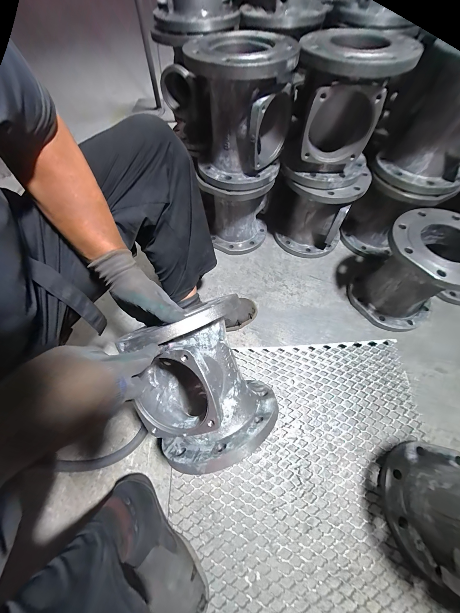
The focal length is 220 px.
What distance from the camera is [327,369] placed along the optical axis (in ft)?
2.029

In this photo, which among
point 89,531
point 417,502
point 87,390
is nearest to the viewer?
point 87,390

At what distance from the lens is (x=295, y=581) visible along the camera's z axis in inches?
16.80

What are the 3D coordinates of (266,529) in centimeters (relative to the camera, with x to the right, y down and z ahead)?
(7.8, 46.8, 46.4)

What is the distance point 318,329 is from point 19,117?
0.720 meters

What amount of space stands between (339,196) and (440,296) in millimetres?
480

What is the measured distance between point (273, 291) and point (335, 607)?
706 millimetres

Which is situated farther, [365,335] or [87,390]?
[365,335]

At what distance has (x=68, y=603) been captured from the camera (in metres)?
0.259

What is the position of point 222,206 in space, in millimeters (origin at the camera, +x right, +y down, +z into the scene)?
(-26, -331, 727)

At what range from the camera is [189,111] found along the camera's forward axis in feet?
2.185

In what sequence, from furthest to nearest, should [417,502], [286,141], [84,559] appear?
[286,141]
[417,502]
[84,559]

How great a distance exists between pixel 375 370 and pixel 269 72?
72.1 cm

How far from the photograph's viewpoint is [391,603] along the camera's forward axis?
0.412m

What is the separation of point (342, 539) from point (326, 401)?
10.31 inches

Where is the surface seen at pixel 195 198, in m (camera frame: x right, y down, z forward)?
(-0.070, -0.222, 0.453)

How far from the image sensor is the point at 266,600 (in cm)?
41.6

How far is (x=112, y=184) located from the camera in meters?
0.359

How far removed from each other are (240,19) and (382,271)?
72.2 cm

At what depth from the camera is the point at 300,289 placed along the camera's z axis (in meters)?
0.759

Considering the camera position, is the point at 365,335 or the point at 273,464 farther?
the point at 365,335

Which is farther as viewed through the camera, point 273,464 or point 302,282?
point 302,282

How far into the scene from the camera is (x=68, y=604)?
0.257 meters
